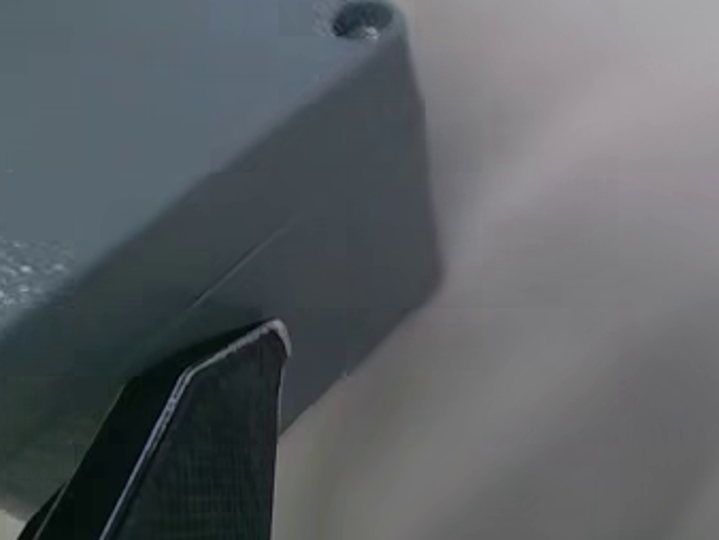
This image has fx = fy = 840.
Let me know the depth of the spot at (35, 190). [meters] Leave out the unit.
0.10
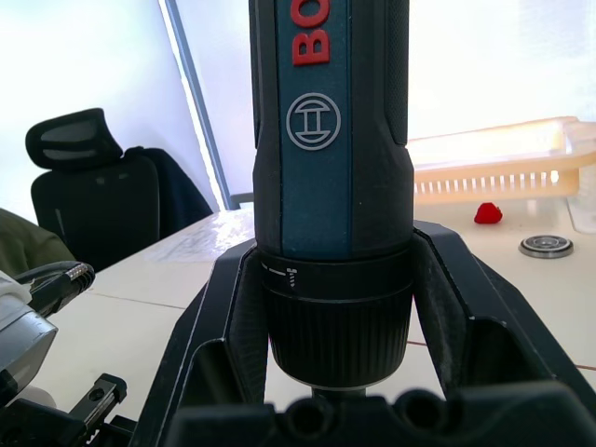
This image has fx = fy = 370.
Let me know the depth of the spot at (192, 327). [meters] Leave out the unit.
0.07
